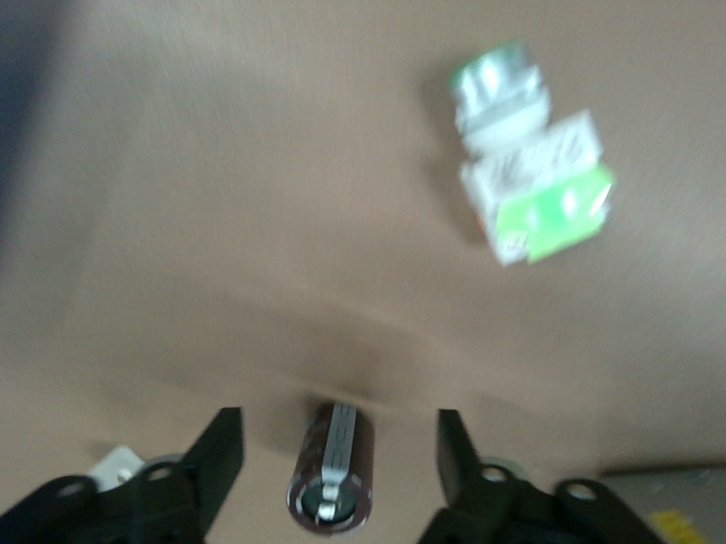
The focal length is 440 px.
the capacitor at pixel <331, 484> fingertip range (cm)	2.2
